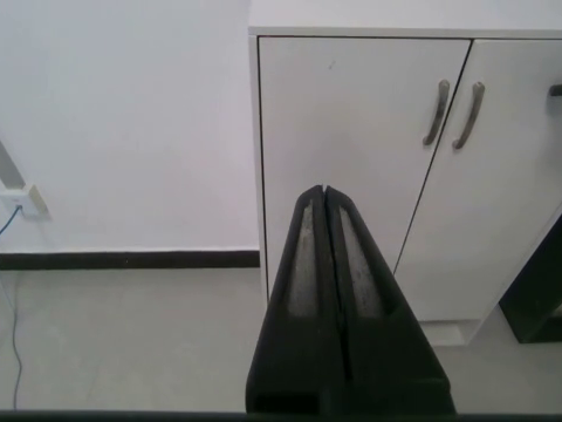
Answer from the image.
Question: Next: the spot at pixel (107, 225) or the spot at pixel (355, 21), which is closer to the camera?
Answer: That's the spot at pixel (355, 21).

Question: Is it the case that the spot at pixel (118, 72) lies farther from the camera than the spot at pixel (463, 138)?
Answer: yes

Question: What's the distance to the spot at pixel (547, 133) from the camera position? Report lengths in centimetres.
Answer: Somewhere near 58.3 cm.

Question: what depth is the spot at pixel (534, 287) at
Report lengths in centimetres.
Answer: The depth is 100.3 cm.

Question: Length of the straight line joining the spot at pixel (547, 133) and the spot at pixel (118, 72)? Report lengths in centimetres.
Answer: 80.9 cm or so.

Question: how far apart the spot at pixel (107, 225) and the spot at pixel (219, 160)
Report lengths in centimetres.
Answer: That's roughly 42.0 cm.

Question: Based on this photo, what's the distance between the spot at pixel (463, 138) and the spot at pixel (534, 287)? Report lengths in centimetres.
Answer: It's about 66.6 cm.

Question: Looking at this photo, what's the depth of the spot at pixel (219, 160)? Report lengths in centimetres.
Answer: That's 98.3 cm.

